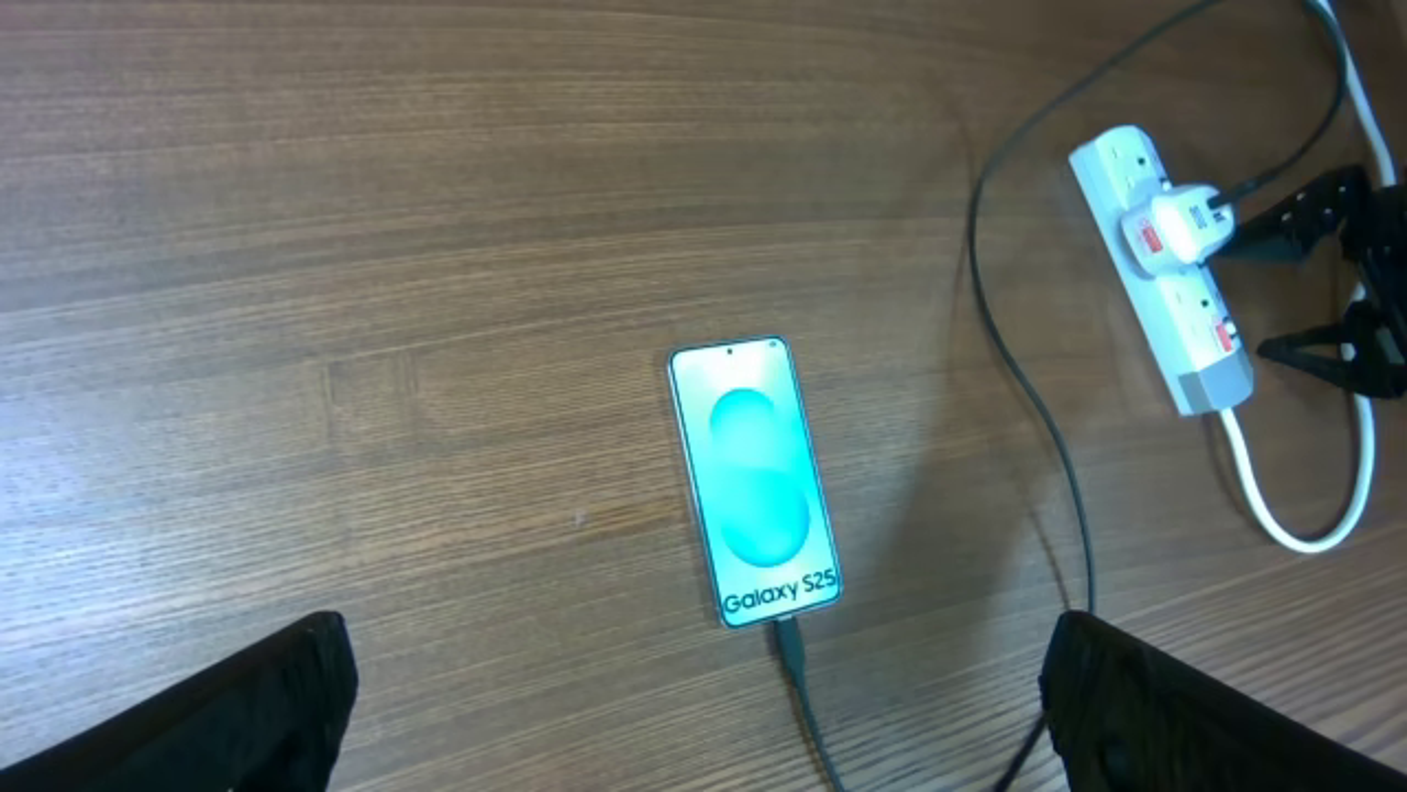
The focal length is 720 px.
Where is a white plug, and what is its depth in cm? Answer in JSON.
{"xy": [1175, 227], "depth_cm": 44.9}
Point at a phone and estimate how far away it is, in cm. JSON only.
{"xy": [755, 476], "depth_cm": 37.8}
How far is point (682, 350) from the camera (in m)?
0.386
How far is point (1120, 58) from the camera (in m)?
0.551
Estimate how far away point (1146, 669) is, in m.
0.076
